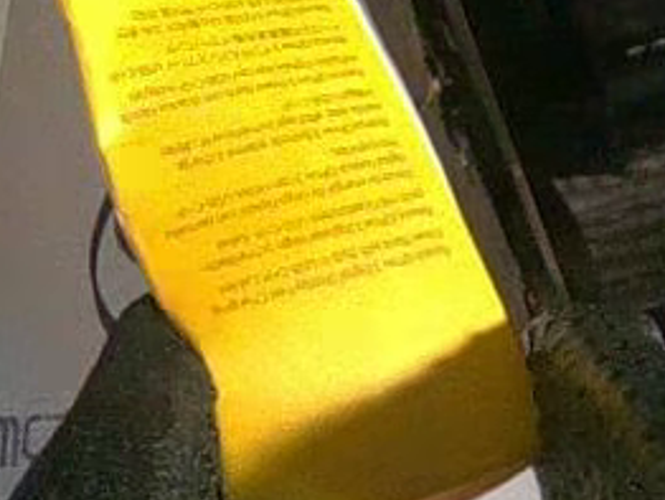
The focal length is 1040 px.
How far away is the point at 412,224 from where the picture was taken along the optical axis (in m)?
0.11

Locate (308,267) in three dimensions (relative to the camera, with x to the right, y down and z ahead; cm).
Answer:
(-0.3, 0.2, 10.8)

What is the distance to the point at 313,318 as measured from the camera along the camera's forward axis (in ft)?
0.34

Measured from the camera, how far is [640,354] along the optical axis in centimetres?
8.9

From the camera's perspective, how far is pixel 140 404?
81mm

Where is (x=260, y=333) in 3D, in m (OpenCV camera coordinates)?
(-0.007, 0.008, 0.103)

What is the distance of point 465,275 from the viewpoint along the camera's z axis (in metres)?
0.11

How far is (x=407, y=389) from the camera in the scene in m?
0.10

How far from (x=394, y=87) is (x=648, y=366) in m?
0.05

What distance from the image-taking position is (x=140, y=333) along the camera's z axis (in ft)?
0.32

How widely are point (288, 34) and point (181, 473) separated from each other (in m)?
0.07

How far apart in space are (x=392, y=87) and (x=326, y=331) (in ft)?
0.12

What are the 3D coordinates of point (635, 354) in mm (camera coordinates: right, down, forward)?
(26, 9, 89)

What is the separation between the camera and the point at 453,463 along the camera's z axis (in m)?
0.10

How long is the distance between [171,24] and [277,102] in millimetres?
17

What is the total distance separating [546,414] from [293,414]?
0.080ft

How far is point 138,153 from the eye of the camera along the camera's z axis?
0.11 meters

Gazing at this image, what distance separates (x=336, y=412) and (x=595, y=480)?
0.03 metres
